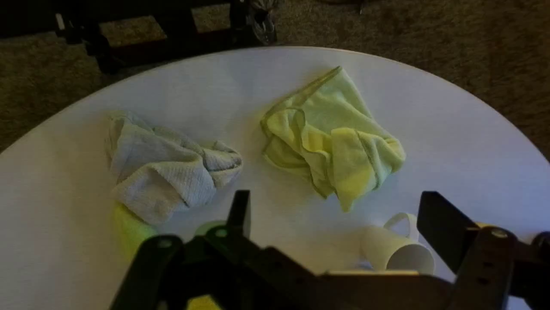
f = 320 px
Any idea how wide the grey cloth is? About 14.9 cm.
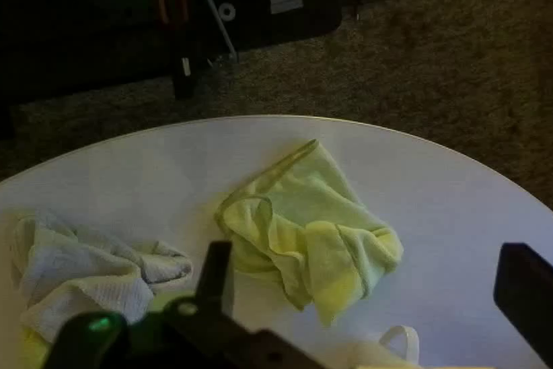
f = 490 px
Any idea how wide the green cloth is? About 19.3 cm.
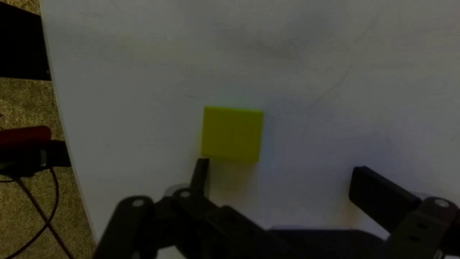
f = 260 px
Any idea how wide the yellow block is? About 3.3 cm.
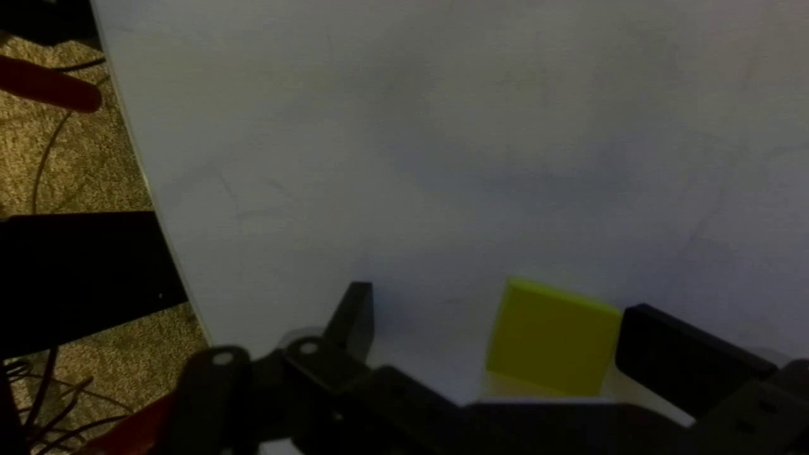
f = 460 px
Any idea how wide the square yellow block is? About 3.5 cm.
